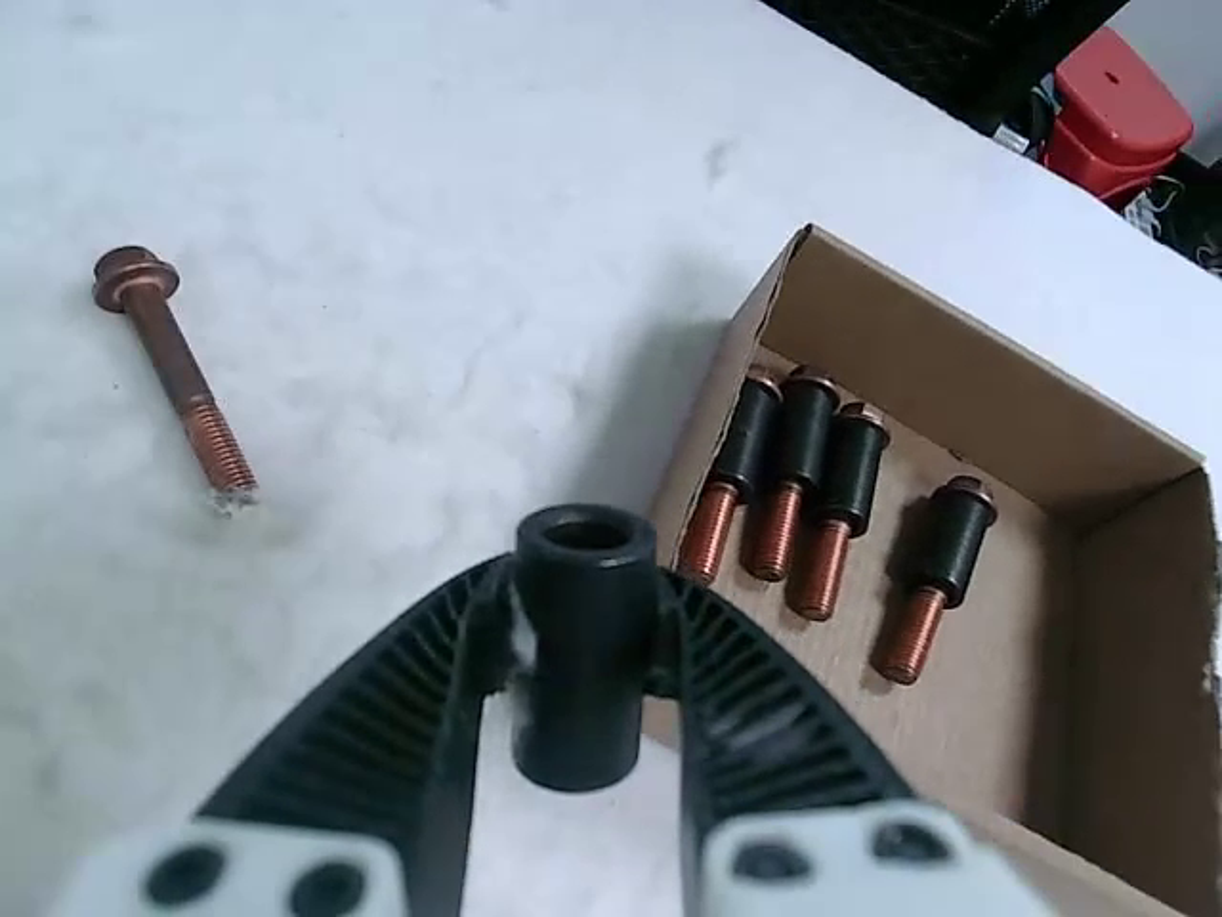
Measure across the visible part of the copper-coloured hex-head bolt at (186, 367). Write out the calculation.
Real span ≈ 7.0 cm
Edge pixels: (113, 251), (249, 466)
Apparent span = √((249 − 113)² + (466 − 251)²) = 254 px
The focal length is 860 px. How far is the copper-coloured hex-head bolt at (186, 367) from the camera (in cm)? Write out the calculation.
Depth = focal length × real span ÷ apparent span = 860 × 7.0 ÷ 254 = 23.7 cm
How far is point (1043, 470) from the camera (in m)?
0.30
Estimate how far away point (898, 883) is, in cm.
7.3
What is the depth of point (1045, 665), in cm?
28.2
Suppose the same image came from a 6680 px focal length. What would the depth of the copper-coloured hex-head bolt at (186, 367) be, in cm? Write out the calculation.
Depth = focal length × real span ÷ apparent span = 6680 × 7.0 ÷ 254 = 184.1 cm
